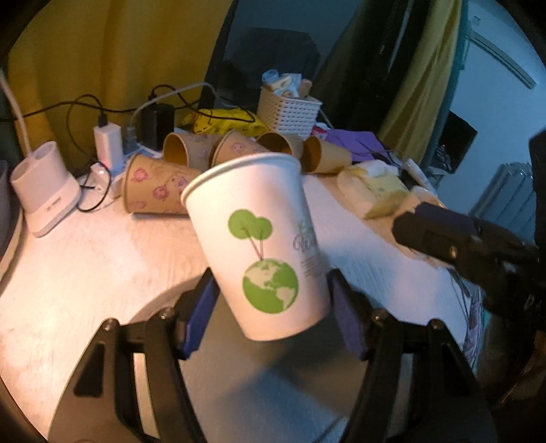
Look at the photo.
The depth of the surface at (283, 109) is 33.9 cm.
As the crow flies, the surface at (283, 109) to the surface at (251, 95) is 21.3 cm.
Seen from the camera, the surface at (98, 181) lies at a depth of 21.1 cm.
